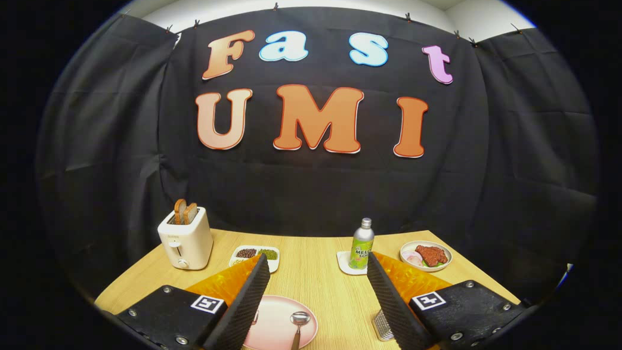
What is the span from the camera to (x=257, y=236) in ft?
2.352

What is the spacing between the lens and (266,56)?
2.285 feet

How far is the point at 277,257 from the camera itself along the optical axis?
55.2 cm

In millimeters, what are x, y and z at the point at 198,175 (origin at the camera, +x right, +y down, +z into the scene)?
(-539, 3, 831)

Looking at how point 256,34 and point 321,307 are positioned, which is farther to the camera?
point 256,34

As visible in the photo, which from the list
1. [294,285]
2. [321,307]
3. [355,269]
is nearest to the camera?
[321,307]

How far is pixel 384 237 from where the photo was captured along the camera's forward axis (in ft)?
2.328

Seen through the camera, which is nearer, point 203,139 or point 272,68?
point 272,68

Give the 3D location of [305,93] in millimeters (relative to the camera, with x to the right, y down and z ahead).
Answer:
(-24, -374, 726)

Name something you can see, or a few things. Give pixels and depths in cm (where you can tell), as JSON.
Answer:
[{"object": "table", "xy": [324, 275], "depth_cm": 49.2}, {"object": "holder", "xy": [381, 324]}, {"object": "spoon", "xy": [299, 321], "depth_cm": 29.0}]

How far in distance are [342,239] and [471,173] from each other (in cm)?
76.4

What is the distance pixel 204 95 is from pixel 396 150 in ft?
2.972

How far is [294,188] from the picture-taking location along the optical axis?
2.631ft

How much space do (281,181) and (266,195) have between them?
9.9 centimetres

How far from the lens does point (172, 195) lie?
2.794 feet

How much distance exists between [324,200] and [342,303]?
49.6 cm

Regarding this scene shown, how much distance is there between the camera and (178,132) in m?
0.784

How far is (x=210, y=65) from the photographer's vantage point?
2.323 feet
